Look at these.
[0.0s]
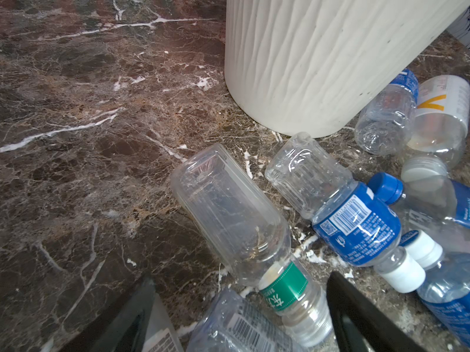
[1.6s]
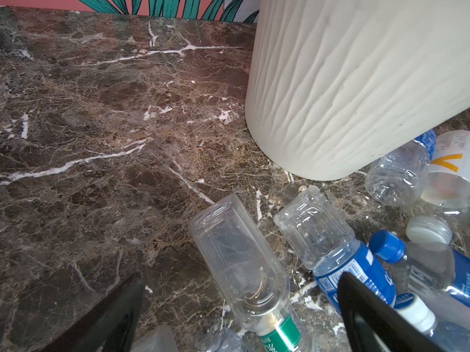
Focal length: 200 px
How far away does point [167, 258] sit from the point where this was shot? 22.5 cm.
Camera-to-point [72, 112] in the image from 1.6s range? 28.1 cm.
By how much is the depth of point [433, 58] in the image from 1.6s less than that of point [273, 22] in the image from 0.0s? 5.4 cm.
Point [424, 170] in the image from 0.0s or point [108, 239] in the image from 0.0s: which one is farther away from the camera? Point [424, 170] in the image from 0.0s.
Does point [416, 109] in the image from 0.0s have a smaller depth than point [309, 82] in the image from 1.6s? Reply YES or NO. NO.
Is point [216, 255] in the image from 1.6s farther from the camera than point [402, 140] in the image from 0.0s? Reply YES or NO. NO.
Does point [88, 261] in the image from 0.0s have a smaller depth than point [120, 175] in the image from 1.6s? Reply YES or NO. YES.
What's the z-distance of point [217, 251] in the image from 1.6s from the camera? 18.4 cm.
